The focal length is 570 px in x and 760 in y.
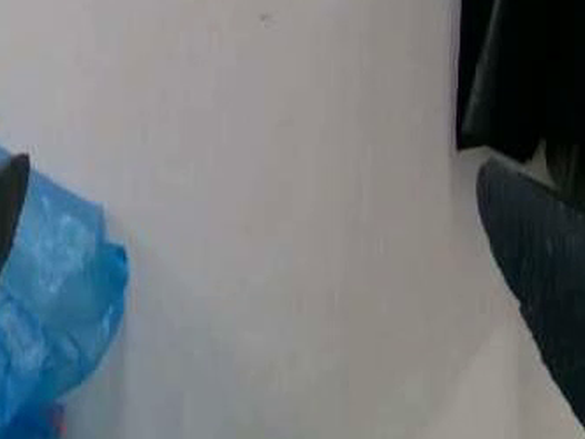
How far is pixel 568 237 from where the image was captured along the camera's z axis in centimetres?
10.5

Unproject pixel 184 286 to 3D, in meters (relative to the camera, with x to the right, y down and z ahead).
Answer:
(-0.098, 0.045, 0.510)

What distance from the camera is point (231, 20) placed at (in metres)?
0.457

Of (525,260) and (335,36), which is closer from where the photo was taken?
(525,260)

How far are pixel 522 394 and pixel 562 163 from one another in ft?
0.579

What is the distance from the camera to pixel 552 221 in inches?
4.30

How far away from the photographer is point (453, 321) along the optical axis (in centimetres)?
54.3

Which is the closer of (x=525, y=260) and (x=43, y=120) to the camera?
(x=525, y=260)

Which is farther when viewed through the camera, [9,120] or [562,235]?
[9,120]

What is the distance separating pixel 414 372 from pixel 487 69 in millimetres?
217

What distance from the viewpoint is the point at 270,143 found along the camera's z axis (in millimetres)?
486

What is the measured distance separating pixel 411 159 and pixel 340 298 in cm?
11.0

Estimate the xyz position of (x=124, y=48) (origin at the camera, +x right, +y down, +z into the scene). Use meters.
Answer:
(-0.139, -0.106, 0.453)

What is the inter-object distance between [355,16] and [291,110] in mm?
75

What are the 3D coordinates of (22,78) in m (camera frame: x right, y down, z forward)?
(-0.226, -0.088, 0.449)

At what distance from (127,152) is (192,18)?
10.2 centimetres

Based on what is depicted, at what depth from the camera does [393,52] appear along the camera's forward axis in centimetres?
47.8

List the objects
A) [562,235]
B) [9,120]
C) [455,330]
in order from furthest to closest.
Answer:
[455,330]
[9,120]
[562,235]

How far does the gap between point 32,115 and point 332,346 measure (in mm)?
307

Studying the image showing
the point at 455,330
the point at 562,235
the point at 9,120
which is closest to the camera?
the point at 562,235

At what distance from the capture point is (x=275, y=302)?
1.712 feet

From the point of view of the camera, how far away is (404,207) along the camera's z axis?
51.2cm

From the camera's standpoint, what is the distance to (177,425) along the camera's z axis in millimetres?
543
